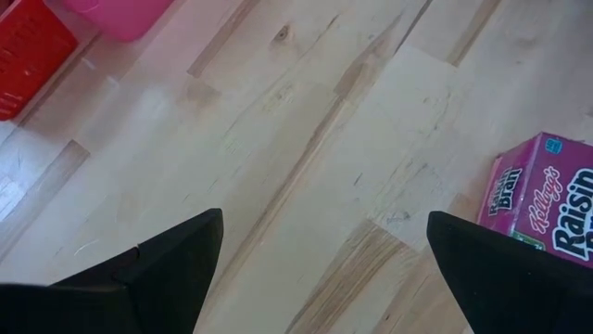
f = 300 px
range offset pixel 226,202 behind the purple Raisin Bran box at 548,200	6 centimeters
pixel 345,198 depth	21 centimeters
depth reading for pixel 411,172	20 centimeters
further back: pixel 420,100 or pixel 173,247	pixel 420,100
